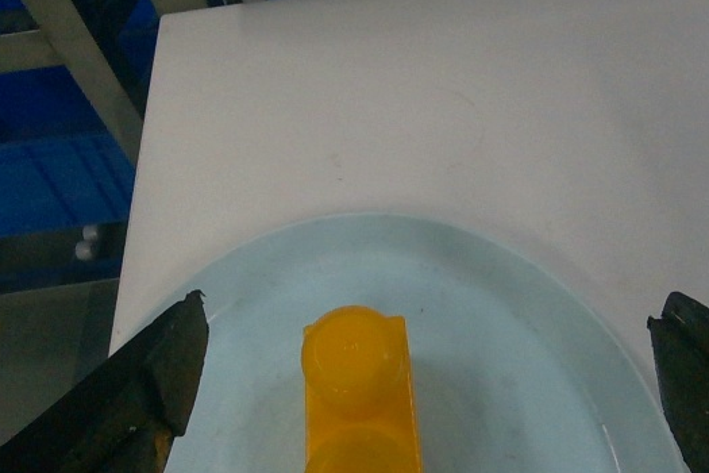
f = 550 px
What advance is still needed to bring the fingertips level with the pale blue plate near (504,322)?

I'd say 7.3 cm.

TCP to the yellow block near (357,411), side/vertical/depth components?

The yellow block near (357,411) is 1.4 cm left, 4.4 cm down and 1.5 cm forward.

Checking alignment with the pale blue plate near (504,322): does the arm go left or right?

Right!

